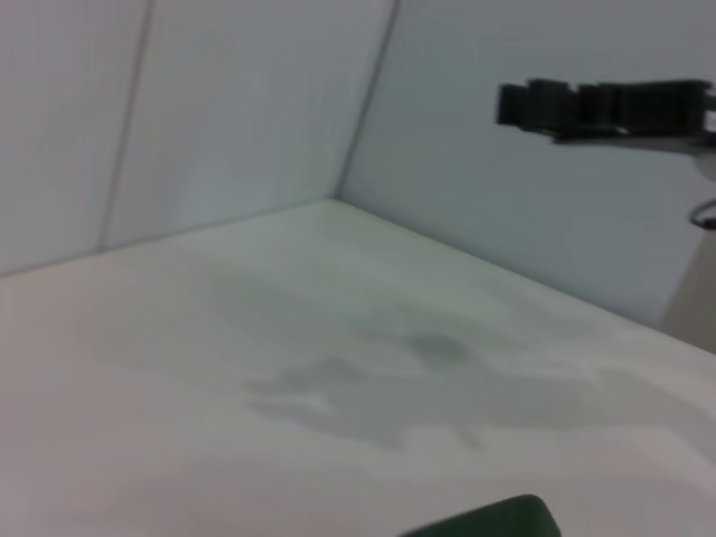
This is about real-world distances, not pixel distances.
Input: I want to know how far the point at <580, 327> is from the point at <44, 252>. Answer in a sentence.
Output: The point at <580, 327> and the point at <44, 252> sit about 57.4 centimeters from each other.
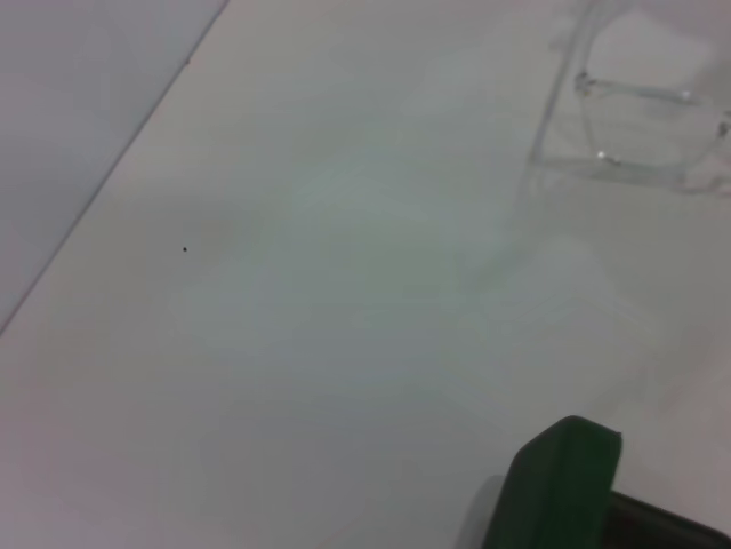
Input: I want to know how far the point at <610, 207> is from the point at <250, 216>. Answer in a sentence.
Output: The point at <610, 207> and the point at <250, 216> sit about 22.2 centimeters from each other.
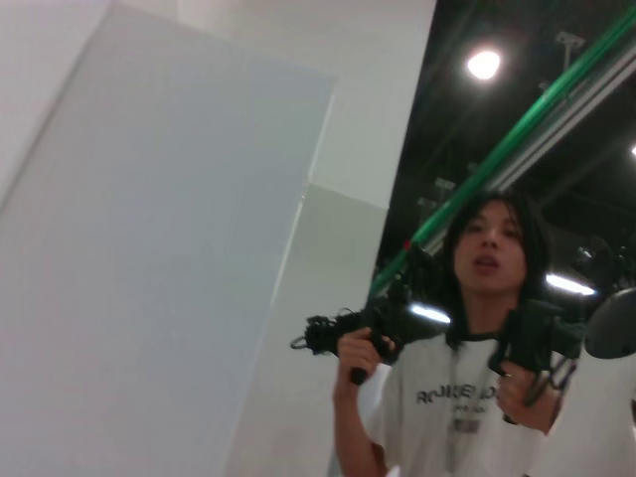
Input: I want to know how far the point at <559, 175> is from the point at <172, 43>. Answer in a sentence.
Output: The point at <559, 175> and the point at <172, 43> sit about 323.8 centimeters from each other.
